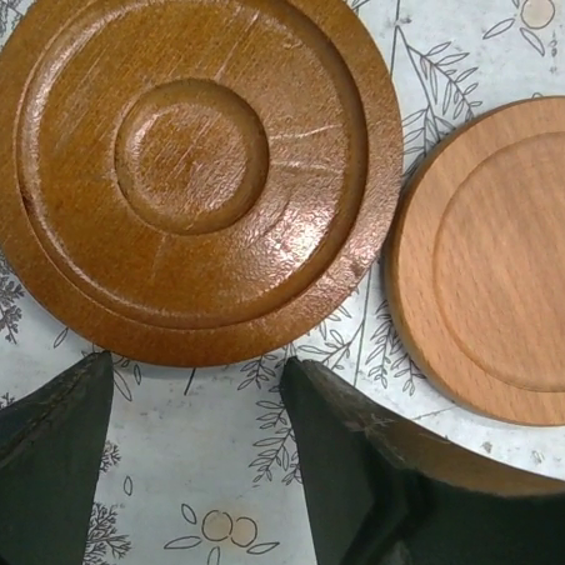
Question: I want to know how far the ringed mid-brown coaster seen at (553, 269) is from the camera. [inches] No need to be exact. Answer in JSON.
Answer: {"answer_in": 6}

